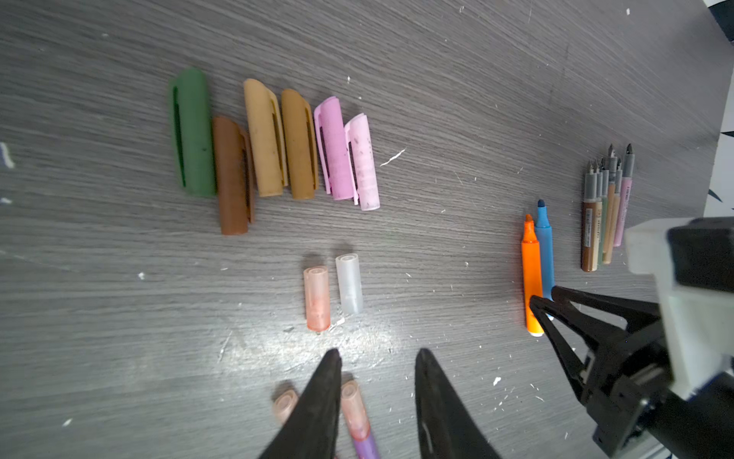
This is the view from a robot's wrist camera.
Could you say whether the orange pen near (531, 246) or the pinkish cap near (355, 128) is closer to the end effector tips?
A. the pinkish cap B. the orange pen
A
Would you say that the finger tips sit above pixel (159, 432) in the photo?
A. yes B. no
A
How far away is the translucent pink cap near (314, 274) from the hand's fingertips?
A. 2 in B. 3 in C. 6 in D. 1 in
B
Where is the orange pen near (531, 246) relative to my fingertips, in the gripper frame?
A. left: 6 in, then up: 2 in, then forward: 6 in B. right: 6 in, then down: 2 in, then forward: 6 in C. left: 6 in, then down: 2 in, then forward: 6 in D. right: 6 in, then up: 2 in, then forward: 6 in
B
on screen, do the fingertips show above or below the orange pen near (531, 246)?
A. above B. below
B
